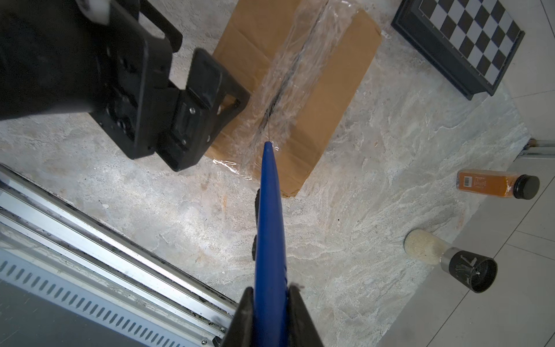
Range to the surface at [446, 58]?
369 mm.
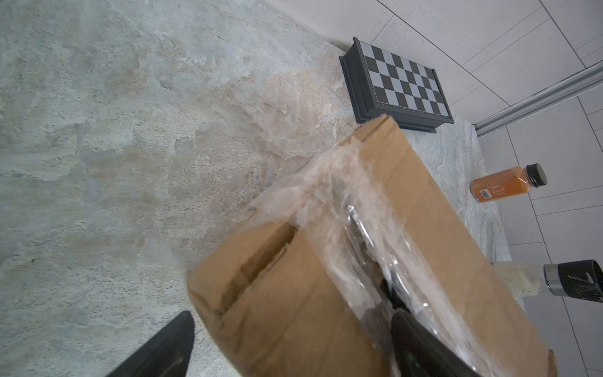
Range to the surface at [183, 188]?
206 mm.
